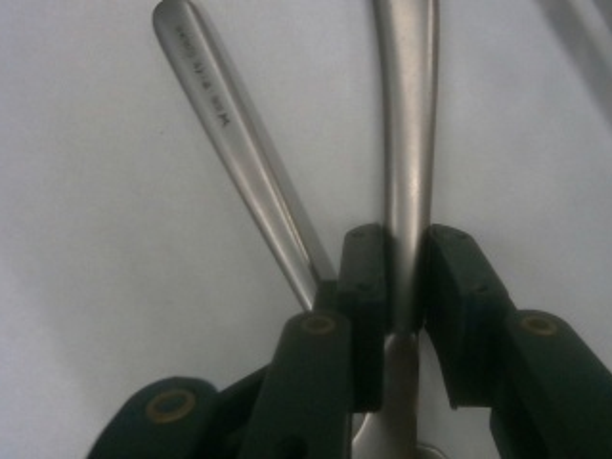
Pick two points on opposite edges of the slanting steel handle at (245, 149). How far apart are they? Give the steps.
Real size ≈ 1.1 cm
Edges: (224, 161), (260, 142)
Size in pixels = √((260 − 224)² + (161 − 142)²) = 41 px
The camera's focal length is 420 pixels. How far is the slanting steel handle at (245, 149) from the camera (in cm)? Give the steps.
Depth = focal length × real size / size in pixels = 420 × 1.1 / 41 = 11.3 cm
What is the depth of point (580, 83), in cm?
10.9
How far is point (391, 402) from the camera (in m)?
0.087
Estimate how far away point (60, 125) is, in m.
0.112
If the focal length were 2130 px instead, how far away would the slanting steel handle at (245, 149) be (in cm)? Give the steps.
Depth = focal length × real size / size in pixels = 2130 × 1.1 / 41 = 57.1 cm
